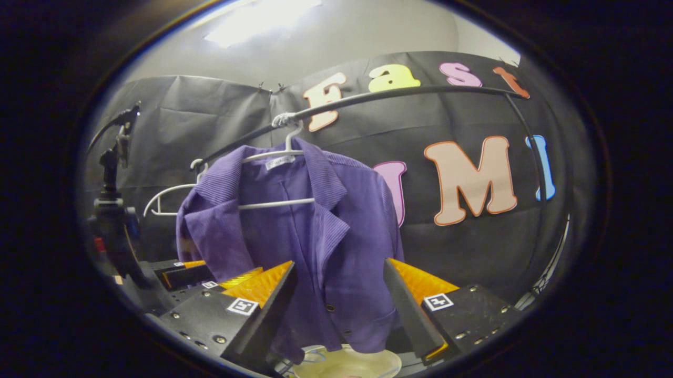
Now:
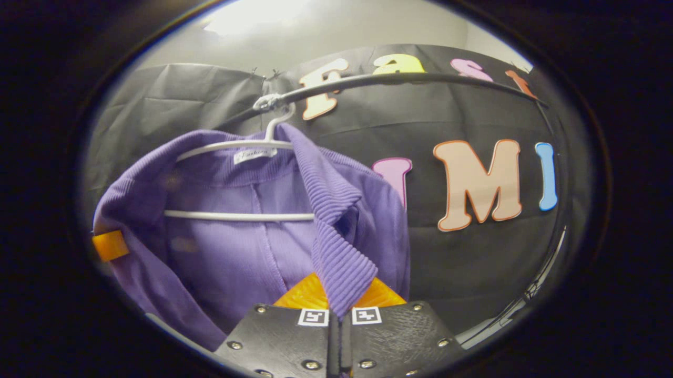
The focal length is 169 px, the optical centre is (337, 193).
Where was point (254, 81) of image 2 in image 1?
[261, 95]
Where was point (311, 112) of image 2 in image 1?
[316, 124]
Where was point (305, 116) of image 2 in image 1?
[311, 128]
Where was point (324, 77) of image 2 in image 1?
[325, 91]
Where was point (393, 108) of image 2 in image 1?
[387, 118]
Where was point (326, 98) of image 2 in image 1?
[329, 112]
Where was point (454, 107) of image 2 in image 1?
[441, 112]
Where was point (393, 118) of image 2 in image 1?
[388, 127]
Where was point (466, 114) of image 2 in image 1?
[452, 116]
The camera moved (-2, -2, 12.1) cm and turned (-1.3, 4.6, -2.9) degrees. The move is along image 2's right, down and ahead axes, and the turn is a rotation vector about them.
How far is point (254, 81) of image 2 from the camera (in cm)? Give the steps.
Match in image 1: (261, 95)
Lens distortion: too large to triangulate
Estimated depth ≈ 73.5 cm
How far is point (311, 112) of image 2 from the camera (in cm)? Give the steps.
Match in image 1: (316, 124)
Lens distortion: too large to triangulate
Estimated depth ≈ 64.3 cm
